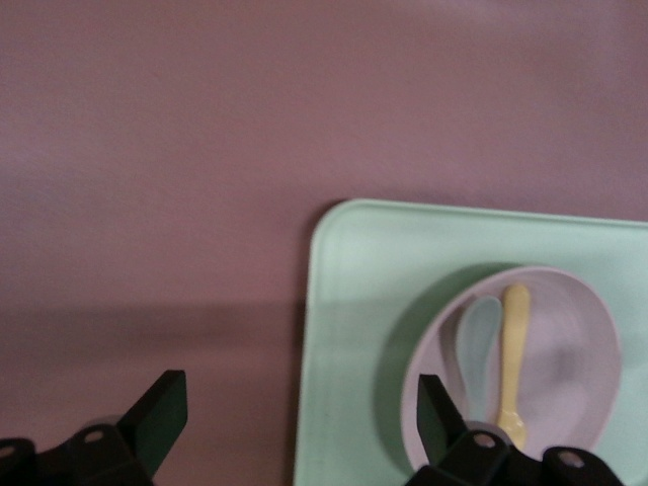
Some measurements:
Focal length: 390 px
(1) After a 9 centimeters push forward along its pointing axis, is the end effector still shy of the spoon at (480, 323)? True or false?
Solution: True.
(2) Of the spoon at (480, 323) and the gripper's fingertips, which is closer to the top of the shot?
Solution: The spoon at (480, 323).
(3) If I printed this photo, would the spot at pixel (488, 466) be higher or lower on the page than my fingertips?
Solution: Lower.
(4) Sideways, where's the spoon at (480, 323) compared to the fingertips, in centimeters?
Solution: Right 12.5 centimeters.
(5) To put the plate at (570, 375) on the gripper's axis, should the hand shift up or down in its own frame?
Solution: Down.
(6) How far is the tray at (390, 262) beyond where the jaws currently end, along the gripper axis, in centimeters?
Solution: 12.0 centimeters.
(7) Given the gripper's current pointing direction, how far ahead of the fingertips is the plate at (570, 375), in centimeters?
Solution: 16.1 centimeters.
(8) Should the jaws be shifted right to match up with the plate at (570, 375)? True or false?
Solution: True.
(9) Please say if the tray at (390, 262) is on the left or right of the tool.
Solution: Right.
